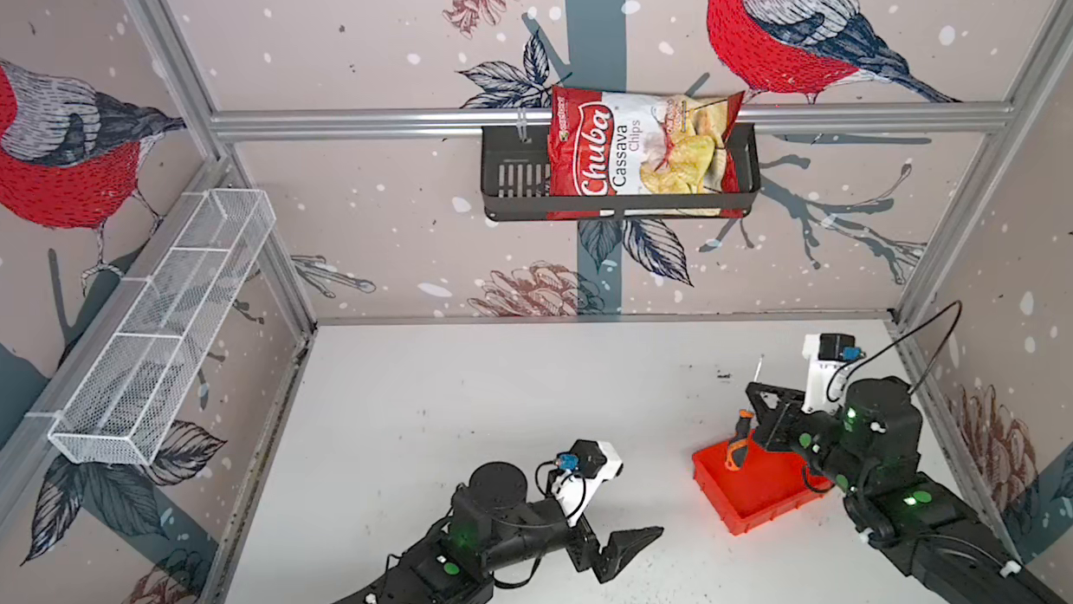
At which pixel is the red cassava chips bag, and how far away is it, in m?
(636, 150), 0.890 m
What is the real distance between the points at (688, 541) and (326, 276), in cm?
81.6
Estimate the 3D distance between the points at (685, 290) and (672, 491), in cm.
43.1
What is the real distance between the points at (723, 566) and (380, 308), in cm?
80.0
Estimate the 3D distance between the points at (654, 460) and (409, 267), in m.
0.589
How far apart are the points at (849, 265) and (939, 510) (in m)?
0.722
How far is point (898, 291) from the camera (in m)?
1.226
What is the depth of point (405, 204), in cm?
108.8
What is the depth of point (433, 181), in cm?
102.9
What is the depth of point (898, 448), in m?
0.590
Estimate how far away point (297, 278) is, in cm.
119.6
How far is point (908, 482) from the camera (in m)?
0.621
